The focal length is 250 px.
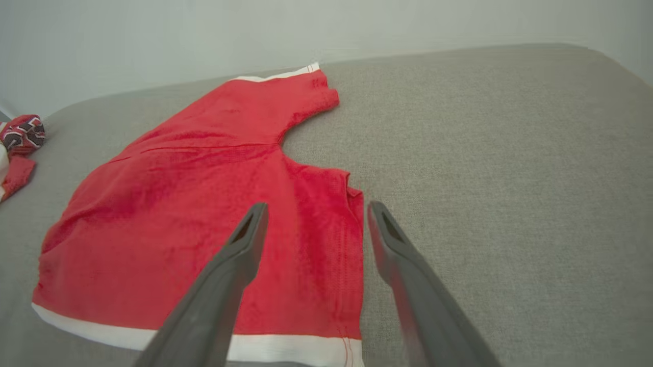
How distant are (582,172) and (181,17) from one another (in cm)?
68.4

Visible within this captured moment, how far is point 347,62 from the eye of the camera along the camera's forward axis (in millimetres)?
396

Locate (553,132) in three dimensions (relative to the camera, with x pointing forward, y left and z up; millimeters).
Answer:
(231, -219, 48)

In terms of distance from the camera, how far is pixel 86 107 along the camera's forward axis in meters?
0.46

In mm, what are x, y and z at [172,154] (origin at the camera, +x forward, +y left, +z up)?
(241, 148, 28)

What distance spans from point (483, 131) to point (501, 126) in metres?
0.02

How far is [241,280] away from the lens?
0.08 metres

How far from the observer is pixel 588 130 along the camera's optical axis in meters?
0.23

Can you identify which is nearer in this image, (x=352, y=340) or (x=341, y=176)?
(x=352, y=340)

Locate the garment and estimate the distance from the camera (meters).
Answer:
(204,203), 0.224 meters

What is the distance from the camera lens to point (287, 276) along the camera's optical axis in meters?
0.18

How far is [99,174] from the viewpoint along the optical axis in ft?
0.78

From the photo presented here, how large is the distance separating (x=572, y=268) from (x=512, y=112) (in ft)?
0.54

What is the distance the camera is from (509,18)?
1.466ft

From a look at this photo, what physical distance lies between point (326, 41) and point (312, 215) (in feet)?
1.48

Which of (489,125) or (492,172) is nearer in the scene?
(492,172)

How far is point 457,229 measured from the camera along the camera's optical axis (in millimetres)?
189

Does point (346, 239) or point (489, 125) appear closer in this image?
point (346, 239)
